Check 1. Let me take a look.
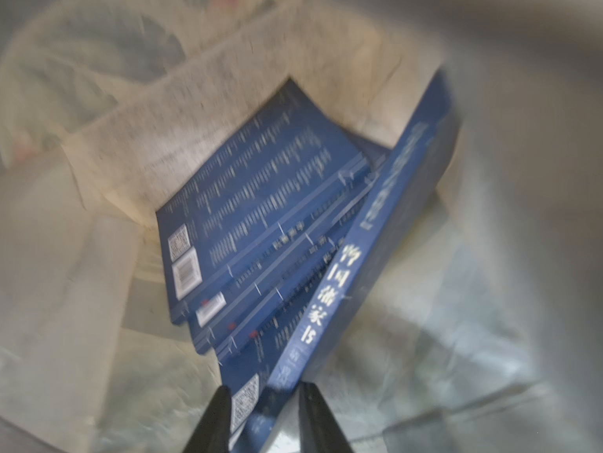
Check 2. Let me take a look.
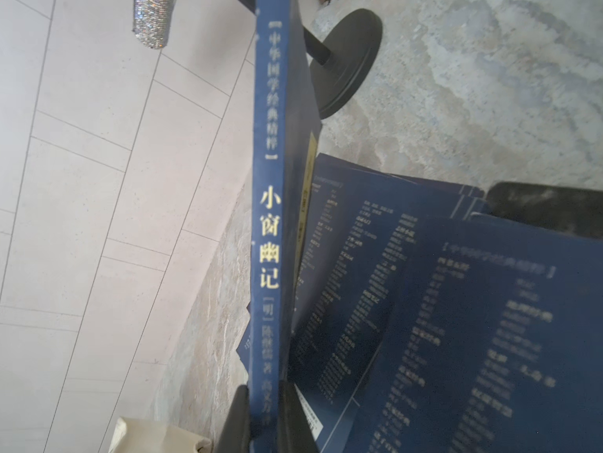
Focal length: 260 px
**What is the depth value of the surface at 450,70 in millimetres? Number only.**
226

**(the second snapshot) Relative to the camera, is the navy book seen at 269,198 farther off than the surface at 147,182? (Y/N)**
N

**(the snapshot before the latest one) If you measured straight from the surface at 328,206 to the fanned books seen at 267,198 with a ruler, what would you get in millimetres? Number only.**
43

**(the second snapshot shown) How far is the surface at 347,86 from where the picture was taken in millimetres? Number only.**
309

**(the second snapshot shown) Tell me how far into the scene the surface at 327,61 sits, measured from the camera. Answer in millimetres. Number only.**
350

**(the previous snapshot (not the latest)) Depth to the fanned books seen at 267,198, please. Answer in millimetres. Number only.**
178

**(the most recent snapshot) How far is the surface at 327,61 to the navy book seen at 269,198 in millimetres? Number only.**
342

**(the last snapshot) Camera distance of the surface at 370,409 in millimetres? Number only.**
141

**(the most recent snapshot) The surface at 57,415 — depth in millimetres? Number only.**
486

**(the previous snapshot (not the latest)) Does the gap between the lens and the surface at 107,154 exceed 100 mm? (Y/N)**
Y

